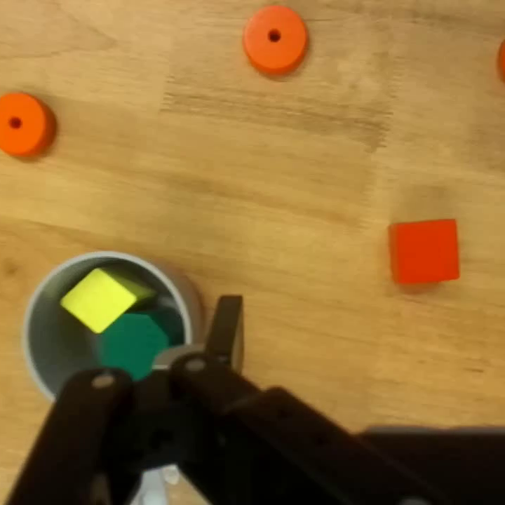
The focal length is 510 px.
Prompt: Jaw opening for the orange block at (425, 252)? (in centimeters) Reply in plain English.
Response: Probably around 3.6 centimetres.

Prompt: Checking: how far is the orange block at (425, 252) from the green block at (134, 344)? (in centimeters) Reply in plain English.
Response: 16.2 centimetres or so.

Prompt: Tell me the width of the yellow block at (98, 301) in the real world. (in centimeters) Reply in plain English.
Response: roughly 3.4 centimetres

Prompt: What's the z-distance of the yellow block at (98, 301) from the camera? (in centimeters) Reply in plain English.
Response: About 27.4 centimetres.

